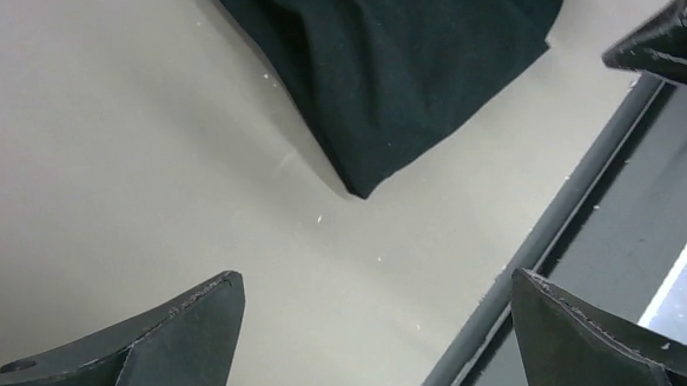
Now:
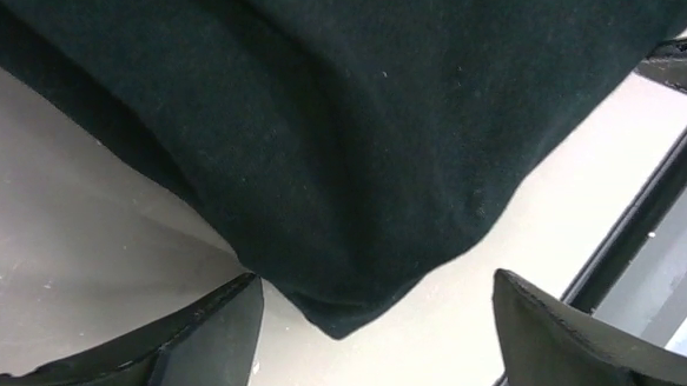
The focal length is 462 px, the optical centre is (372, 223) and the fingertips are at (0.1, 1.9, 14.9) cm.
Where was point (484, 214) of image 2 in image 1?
[435, 110]
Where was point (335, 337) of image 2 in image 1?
[361, 196]
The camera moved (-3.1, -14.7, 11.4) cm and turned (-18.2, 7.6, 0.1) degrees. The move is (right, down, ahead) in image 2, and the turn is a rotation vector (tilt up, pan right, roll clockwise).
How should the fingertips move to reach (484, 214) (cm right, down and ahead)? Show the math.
In image 1: (435, 110)
Lens distortion: small
With the camera's turn undone = (435, 110) rotated by (18.2, -7.6, -0.1) degrees = (377, -63)
Parallax in y = -63 − 214 = -277 px
Pixels from centre = -63 − 223 = -286 px
Depth = (focal length × move down − pixels from centre × move ahead) ÷ parallax = (462 × (-14.7) − (-286) × 11.4) ÷ (-277) = (-6791.4 − (-3260.4)) ÷ (-277) = -3531 ÷ (-277) = 12.7 cm
Right of the camera = (x − centre x) × depth ÷ focal length = (484 − 372) × 12.7 ÷ 462 = 3.1 cm
Down from the camera = (y − centre y) × depth ÷ focal length = (214 − 223) × 12.7 ÷ 462 = -0.2 cm
Offset = (right, down, depth) − fingertips = (3.1, -0.2, 12.7) − (0.1, 1.9, 14.9) = (3.0, -2.1, -2.2) cm
Between the fingers? no
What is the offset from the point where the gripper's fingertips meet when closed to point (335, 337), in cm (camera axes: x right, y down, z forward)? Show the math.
In image 1: (361, 196)
Lens distortion: small
With the camera's turn undone = (361, 196) rotated by (18.2, -7.6, -0.1) degrees = (295, 39)
Parallax in y = 39 − 337 = -298 px
Pixels from centre = 39 − 223 = -184 px
Depth = (focal length × move down − pixels from centre × move ahead) ÷ parallax = (462 × (-14.7) − (-184) × 11.4) ÷ (-298) = (-6791.4 − (-2097.6)) ÷ (-298) = -4693.8 ÷ (-298) = 15.8 cm
Right of the camera = (x − centre x) × depth ÷ focal length = (335 − 372) × 15.8 ÷ 462 = -1.3 cm
Down from the camera = (y − centre y) × depth ÷ focal length = (337 − 223) × 15.8 ÷ 462 = 3.9 cm
Offset = (right, down, depth) − fingertips = (-1.3, 3.9, 15.8) − (0.1, 1.9, 14.9) = (-1.4, 2.0, 0.9) cm
Between the fingers? no
